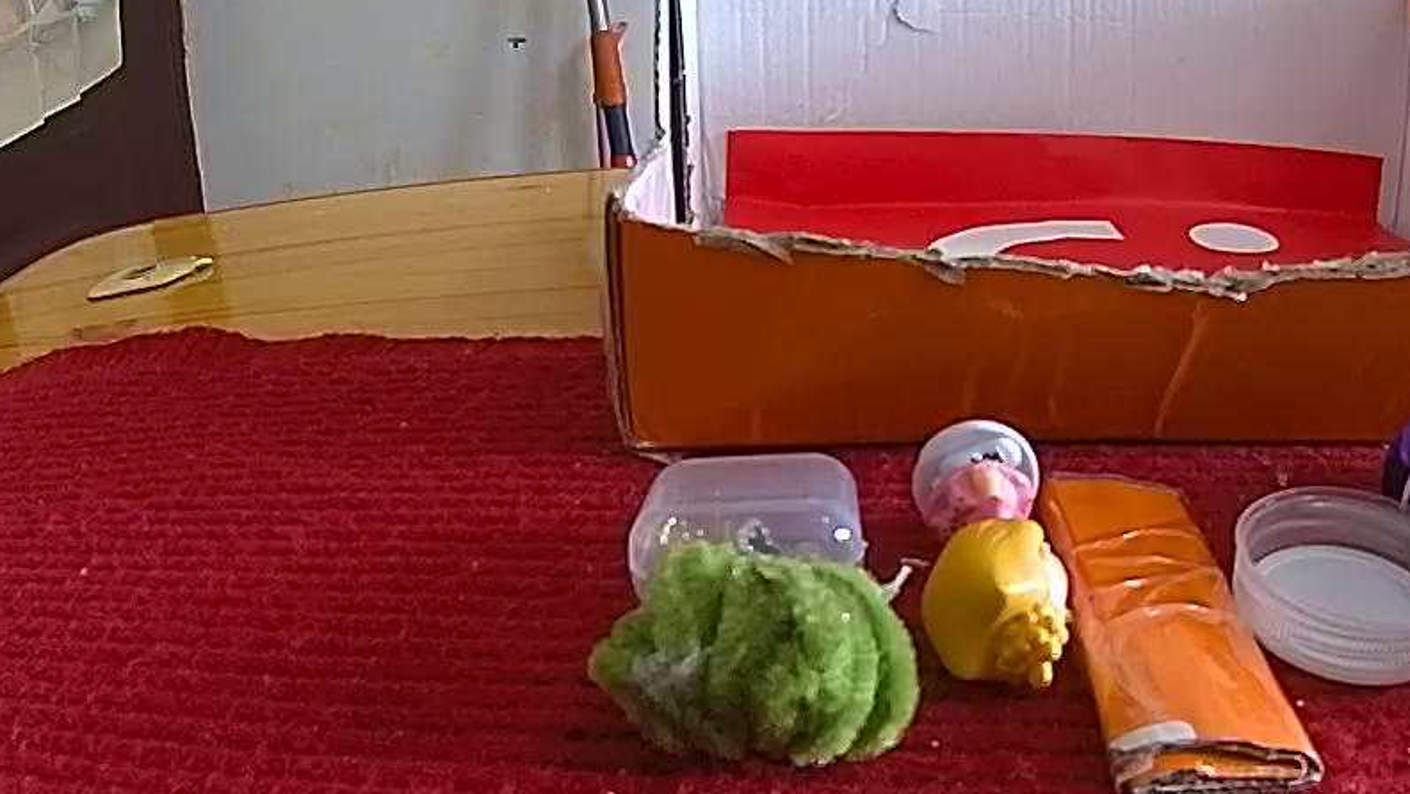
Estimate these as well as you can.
Which half of the photo, left or right, would you crop off to keep the orange packet seen at <1179, 638>? left
Between the pink capsule toy seen at <978, 478> and the green fuzzy toy seen at <755, 656>, which would max() with key set to pixel x return, the pink capsule toy seen at <978, 478> or the green fuzzy toy seen at <755, 656>? the pink capsule toy
Is the orange packet seen at <1179, 638> lost if only the right half of the frame is kept? no
